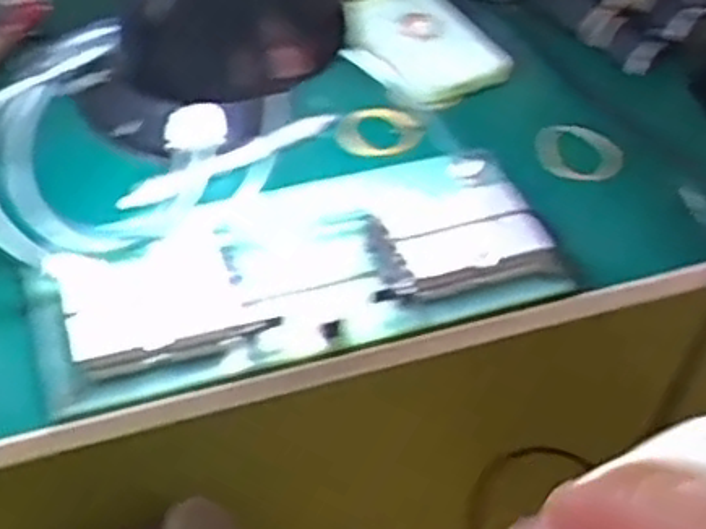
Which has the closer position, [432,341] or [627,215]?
[432,341]

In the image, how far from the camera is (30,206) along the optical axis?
20.38 inches

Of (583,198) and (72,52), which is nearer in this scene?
(72,52)

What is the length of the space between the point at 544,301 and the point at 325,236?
0.128 m

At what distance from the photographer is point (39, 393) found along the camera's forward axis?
1.597 feet

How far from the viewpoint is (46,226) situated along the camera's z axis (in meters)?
0.520

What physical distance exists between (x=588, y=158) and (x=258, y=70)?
0.281 meters

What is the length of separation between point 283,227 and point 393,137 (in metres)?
0.113

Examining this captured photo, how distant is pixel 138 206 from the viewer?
1.910 feet

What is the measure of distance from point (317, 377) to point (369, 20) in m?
0.286

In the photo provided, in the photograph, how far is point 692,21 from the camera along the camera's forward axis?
688 millimetres

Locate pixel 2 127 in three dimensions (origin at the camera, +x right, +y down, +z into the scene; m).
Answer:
(-0.183, -0.072, 0.517)

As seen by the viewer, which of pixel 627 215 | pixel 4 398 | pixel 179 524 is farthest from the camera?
pixel 179 524

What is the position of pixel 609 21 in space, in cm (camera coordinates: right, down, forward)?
(18.0, -17.0, 70.2)

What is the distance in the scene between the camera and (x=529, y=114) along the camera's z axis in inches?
25.60

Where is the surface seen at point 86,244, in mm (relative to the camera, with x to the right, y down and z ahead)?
(-142, -11, 528)

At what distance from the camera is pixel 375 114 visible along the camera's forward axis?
2.122 ft

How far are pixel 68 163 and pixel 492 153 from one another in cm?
26.0

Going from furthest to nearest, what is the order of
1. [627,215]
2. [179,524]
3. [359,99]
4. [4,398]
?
1. [179,524]
2. [359,99]
3. [627,215]
4. [4,398]

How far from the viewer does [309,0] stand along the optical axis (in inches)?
17.35

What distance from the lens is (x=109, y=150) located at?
2.052ft

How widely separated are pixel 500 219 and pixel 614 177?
11.7 centimetres

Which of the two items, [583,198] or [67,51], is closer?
[67,51]
